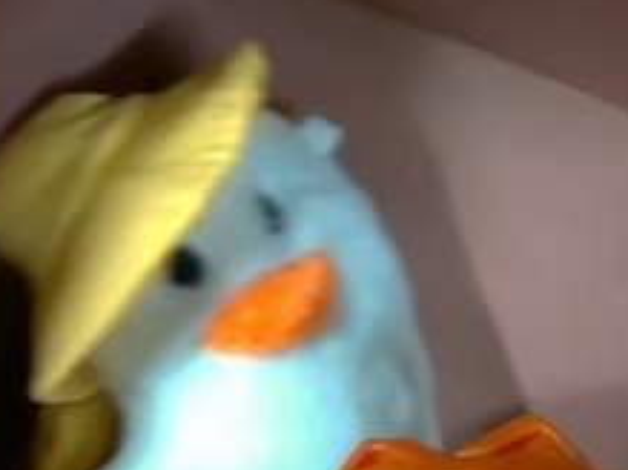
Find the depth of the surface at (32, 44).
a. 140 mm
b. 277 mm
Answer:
a
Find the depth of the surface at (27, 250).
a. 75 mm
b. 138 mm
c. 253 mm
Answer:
b
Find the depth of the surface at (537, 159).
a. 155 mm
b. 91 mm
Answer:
a
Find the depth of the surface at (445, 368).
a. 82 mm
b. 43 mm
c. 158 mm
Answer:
c
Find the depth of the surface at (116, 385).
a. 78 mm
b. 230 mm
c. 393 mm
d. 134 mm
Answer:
d
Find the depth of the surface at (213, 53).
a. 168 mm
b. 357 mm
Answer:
a
